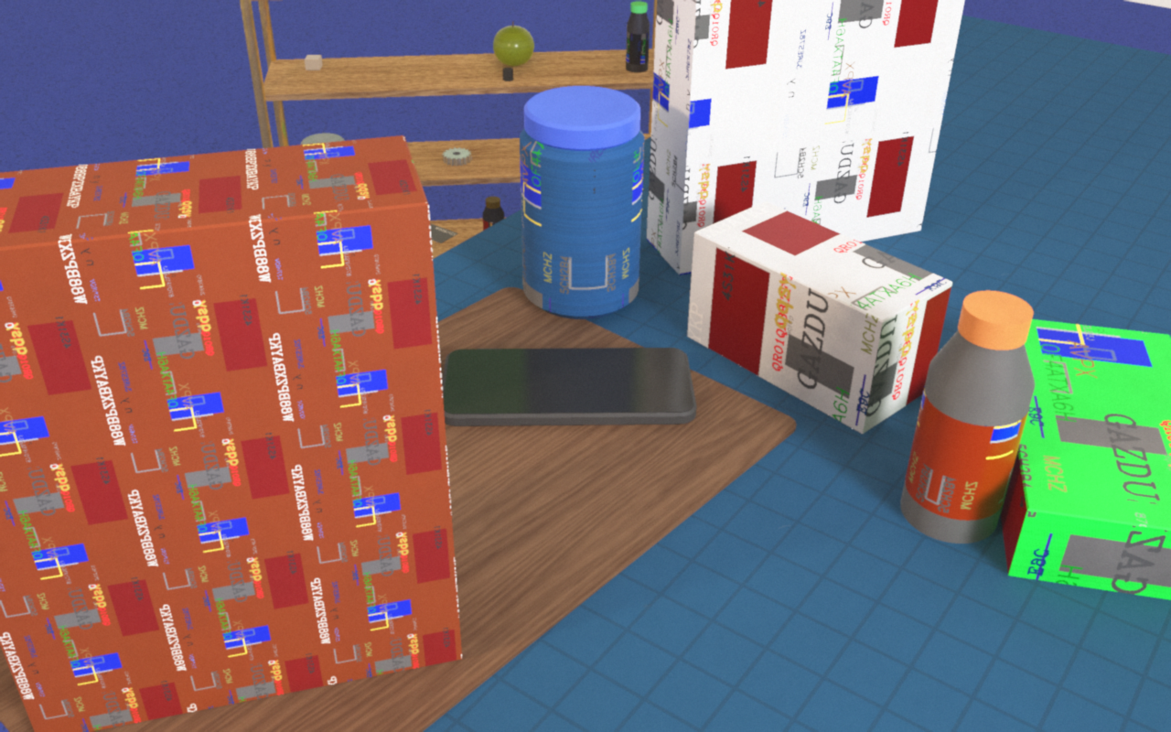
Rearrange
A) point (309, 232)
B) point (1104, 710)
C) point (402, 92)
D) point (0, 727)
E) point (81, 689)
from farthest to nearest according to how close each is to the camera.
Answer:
point (402, 92) > point (0, 727) > point (1104, 710) > point (81, 689) > point (309, 232)

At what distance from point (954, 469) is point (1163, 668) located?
0.392 feet

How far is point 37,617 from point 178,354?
12.4cm

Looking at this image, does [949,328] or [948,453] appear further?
[949,328]

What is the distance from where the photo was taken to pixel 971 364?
512mm

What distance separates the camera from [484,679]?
0.483m

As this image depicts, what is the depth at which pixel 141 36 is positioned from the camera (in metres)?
4.011

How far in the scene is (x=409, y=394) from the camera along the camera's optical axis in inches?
16.12

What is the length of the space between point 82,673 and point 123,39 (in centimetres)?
400.8

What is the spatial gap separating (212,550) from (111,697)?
83 millimetres

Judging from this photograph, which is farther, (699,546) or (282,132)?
(282,132)

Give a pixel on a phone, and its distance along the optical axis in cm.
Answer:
[567,387], 64.7 cm

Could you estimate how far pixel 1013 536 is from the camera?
53.9cm

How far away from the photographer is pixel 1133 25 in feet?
13.843

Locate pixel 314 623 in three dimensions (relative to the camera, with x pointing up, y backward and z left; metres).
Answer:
(-0.103, -0.457, 0.108)

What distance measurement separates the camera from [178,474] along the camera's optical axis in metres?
0.402

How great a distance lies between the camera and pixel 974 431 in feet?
1.709

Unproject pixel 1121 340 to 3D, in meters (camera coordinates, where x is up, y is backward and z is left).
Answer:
(0.014, -0.635, -0.297)
